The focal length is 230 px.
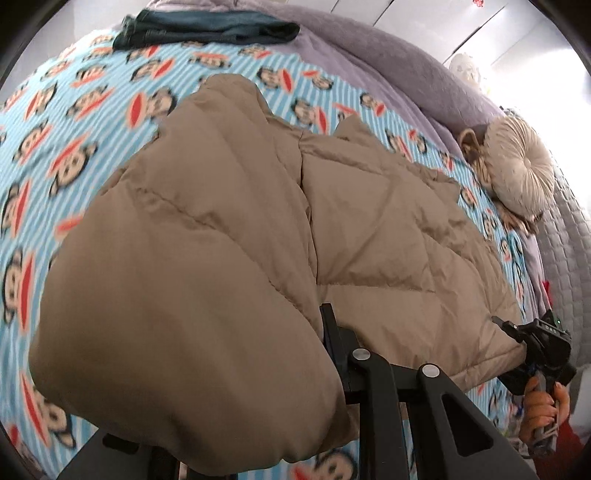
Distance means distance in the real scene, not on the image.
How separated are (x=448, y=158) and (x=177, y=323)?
77.9 cm

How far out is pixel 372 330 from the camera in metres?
0.138

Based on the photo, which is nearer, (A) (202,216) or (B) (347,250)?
(A) (202,216)

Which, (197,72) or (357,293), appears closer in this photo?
(357,293)

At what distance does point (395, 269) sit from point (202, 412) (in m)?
0.155

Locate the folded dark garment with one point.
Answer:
(206, 31)

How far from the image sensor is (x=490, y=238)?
0.505 metres

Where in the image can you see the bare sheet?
(74, 122)

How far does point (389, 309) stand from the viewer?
0.149 meters

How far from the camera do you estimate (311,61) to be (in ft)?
1.410

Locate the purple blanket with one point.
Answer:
(387, 62)

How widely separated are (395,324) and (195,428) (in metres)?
0.140

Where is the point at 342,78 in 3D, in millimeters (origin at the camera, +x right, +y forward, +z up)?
(118, 454, 446)

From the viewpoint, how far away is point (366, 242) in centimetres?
15.9

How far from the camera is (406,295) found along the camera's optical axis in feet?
0.521

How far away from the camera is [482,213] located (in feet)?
1.725

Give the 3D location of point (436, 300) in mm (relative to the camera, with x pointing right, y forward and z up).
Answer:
(118, 165, -41)

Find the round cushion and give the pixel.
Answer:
(517, 166)

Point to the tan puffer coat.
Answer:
(229, 236)

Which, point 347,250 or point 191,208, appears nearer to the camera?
point 191,208

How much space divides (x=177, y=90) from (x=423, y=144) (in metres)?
0.593

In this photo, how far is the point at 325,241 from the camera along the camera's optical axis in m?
0.148
